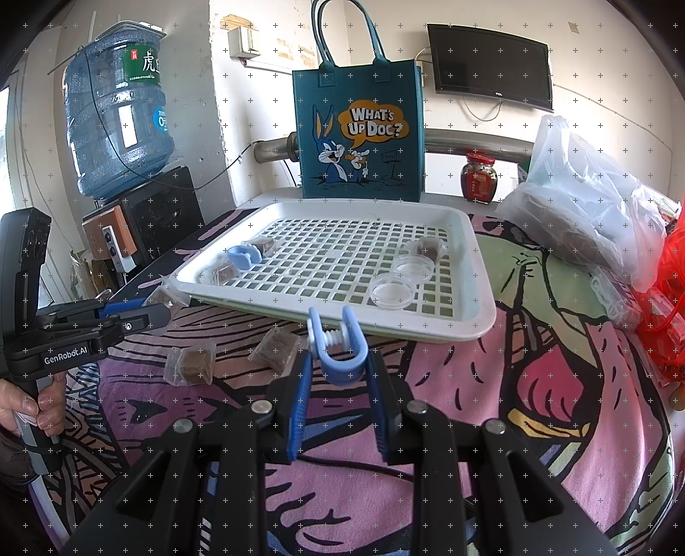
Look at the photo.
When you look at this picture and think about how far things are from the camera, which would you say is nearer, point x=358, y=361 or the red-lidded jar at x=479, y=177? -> Point x=358, y=361
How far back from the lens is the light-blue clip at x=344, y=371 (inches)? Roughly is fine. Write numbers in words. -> Four inches
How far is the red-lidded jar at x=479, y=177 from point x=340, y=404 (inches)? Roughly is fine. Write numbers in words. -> Twenty inches
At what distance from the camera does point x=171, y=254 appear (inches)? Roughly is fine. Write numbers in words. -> Fifteen inches
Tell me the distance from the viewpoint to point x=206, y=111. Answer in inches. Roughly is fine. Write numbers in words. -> Eighteen inches
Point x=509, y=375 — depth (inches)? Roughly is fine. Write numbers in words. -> Six inches
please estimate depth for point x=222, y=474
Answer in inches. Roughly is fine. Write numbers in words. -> Two inches
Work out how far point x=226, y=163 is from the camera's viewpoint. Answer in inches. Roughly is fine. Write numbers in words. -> Twenty-one inches
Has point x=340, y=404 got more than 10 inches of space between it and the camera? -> No
